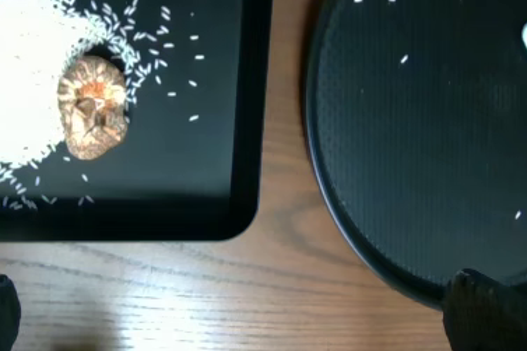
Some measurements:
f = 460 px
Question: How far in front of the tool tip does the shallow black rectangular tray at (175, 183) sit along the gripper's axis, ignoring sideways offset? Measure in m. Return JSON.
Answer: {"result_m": 0.204}

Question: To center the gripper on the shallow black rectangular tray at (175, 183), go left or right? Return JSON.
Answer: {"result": "left"}

